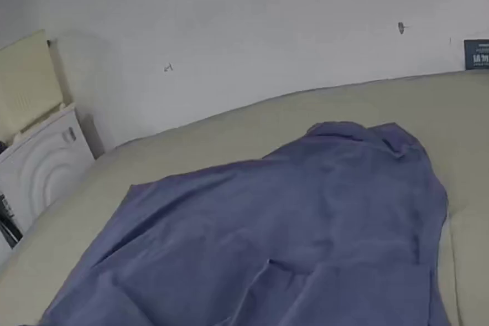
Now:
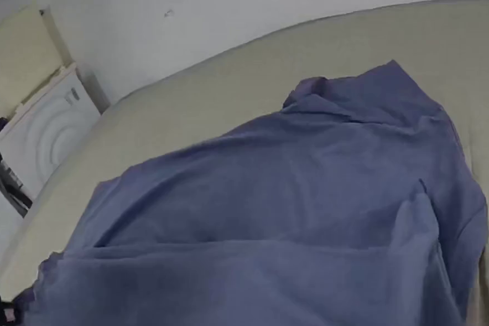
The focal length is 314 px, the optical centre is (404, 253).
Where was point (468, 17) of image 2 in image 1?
[447, 93]
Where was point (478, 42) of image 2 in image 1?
[455, 119]
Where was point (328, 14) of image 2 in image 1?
[317, 85]
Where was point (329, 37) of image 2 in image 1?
[319, 110]
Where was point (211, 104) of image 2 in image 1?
[206, 167]
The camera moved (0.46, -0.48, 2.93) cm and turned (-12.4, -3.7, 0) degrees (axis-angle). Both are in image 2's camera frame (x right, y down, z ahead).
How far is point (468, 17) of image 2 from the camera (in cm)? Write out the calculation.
Same point in image 1: (447, 93)
Lens distortion: too large to triangulate
Estimated depth ≈ 59.6 cm
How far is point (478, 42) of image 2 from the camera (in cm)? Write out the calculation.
Same point in image 1: (455, 119)
Lens distortion: too large to triangulate
Estimated depth ≈ 46.3 cm
